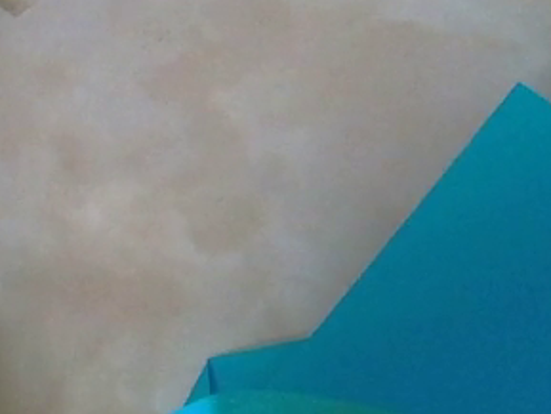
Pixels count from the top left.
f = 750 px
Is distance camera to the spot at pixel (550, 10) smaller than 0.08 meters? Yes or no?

No.

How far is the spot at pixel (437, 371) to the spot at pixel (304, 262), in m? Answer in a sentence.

The segment joining the spot at pixel (437, 371) and the spot at pixel (304, 262) has a length of 0.034 meters.

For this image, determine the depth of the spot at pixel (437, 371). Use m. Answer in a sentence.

The estimated depth of the spot at pixel (437, 371) from the camera is 0.081 meters.

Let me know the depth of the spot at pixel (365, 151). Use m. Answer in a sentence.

The camera's distance to the spot at pixel (365, 151) comes out to 0.107 meters.

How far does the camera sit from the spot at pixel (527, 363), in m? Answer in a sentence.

The depth of the spot at pixel (527, 363) is 0.077 meters.

